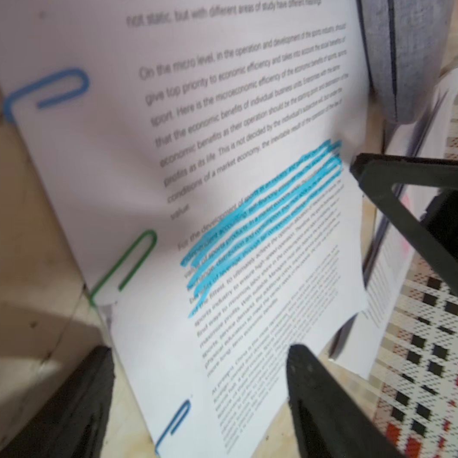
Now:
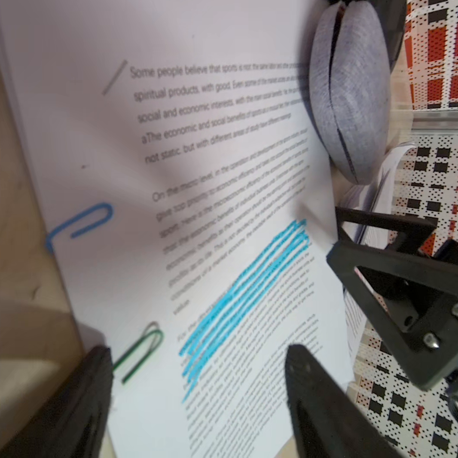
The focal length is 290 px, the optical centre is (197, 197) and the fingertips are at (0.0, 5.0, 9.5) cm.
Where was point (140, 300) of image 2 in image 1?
[129, 196]
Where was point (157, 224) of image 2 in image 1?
[146, 108]
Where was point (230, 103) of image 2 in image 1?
out of view
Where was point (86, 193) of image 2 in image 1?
[50, 51]
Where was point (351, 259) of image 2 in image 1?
[388, 178]
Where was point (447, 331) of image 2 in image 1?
out of view
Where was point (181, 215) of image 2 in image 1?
[176, 102]
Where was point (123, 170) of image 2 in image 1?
[97, 29]
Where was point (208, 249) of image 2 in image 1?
[210, 150]
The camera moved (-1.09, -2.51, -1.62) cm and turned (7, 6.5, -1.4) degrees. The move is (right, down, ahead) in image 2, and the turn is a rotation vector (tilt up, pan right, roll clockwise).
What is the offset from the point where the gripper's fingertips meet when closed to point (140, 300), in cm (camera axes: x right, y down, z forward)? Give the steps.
Match in image 1: (129, 196)
Lens distortion: small, but non-square pixels can throw off triangulation
Estimated depth ≈ 10.9 cm
Right of the camera ≈ -2.2 cm
Down from the camera ≈ 3.6 cm
Offset = (right, down, depth) − fingertips = (-2.2, 3.6, 10.9) − (0.0, 5.0, 9.5) = (-2.2, -1.4, 1.4) cm
Between the fingers? no
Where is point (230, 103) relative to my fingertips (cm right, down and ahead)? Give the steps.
Match in image 1: out of view, so can't triangulate
Estimated depth ≈ 13.1 cm
Right of the camera ≈ 1.5 cm
Down from the camera ≈ -4.0 cm
Offset = (right, down, depth) − fingertips = (1.5, -4.0, 13.1) − (0.0, 5.0, 9.5) = (1.5, -9.0, 3.6) cm
Between the fingers? no
